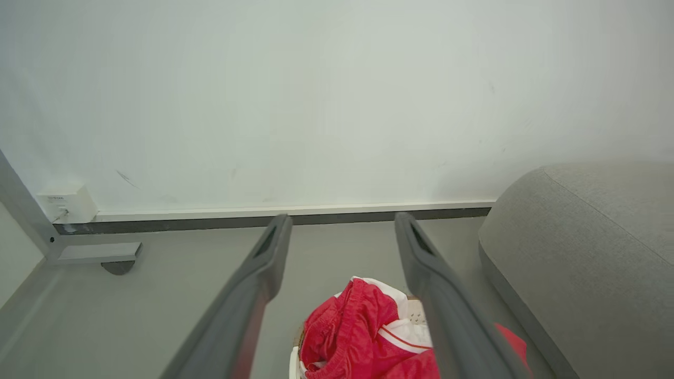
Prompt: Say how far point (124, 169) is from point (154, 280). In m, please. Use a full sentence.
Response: The distance from point (124, 169) to point (154, 280) is 0.283 m.

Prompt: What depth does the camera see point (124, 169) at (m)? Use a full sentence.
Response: Seen from the camera, point (124, 169) lies at a depth of 0.614 m.

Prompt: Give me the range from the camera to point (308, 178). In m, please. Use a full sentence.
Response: Point (308, 178) lies at roughly 0.714 m from the camera.

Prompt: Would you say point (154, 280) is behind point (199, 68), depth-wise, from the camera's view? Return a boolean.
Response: True

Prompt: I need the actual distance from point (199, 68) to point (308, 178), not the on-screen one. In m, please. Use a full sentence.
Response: Point (308, 178) lies at a distance from point (199, 68) of about 0.353 m.

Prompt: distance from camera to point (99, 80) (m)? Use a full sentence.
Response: Along the camera's viewing axis, point (99, 80) is 0.497 m out.

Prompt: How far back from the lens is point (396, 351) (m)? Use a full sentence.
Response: Along the camera's viewing axis, point (396, 351) is 0.415 m out.

